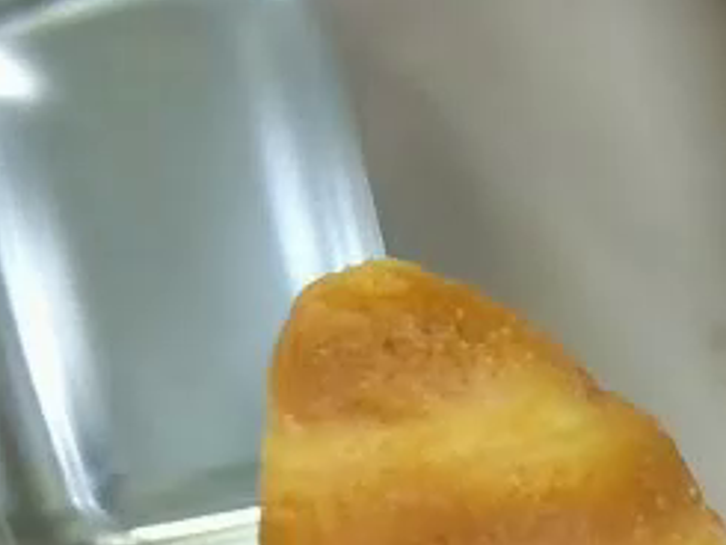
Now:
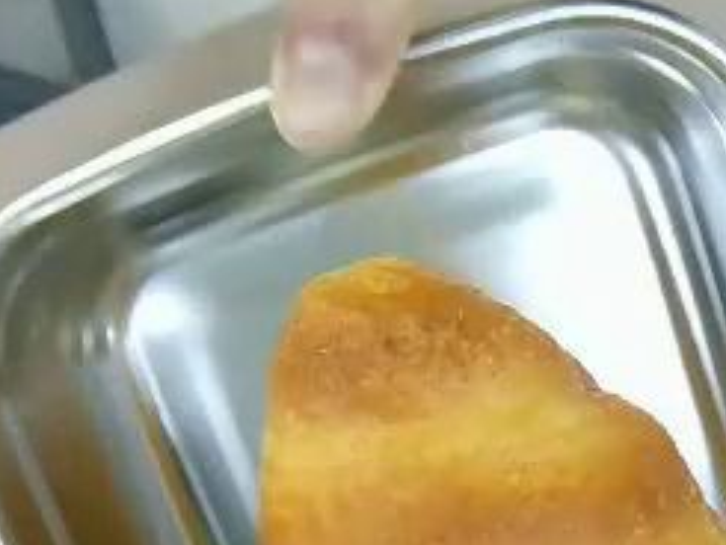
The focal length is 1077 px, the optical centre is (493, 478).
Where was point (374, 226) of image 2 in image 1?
[126, 33]
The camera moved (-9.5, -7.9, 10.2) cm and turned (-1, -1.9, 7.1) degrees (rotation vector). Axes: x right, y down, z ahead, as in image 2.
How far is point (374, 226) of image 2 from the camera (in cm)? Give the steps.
Same point in image 1: (126, 33)
Lens distortion: too large to triangulate
Estimated depth ≈ 19.1 cm
